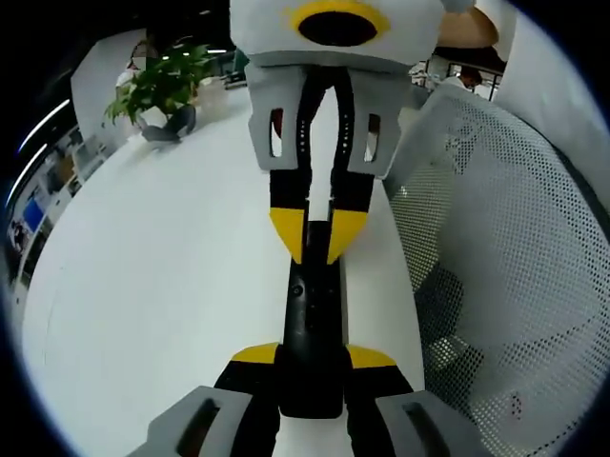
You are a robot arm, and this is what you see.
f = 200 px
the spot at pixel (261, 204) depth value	9 in
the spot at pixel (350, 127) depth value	4 in
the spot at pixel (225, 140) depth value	14 in
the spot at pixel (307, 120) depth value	4 in
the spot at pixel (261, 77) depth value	3 in
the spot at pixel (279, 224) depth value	5 in
